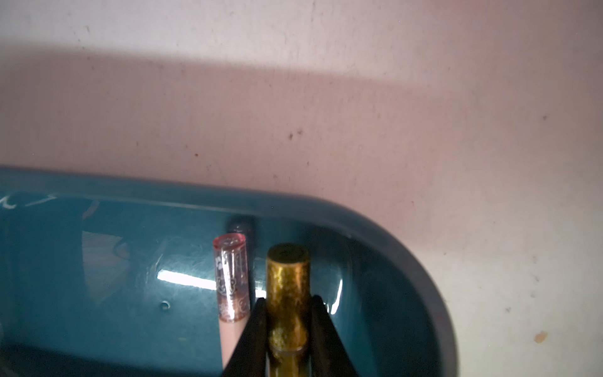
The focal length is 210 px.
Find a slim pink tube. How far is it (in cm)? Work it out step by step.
Location: (229, 248)
Opposite edges: (217, 300), (249, 298)
Size in pixels = sqrt((249 - 217)^2 + (300 - 298)^2) = 32 px
Real size ≈ 1.7 cm
Depth = focal length * real size / size in pixels = 210 * 1.7 / 32 = 11.2 cm
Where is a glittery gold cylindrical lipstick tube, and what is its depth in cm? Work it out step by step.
Location: (287, 261)
Opposite edges: (266, 310), (309, 310)
Size in pixels = 309 - 266 = 43 px
Real size ≈ 1.7 cm
Depth = focal length * real size / size in pixels = 210 * 1.7 / 43 = 8.3 cm
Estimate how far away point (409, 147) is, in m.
0.116
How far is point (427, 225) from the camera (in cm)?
12.1
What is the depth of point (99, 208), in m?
0.122
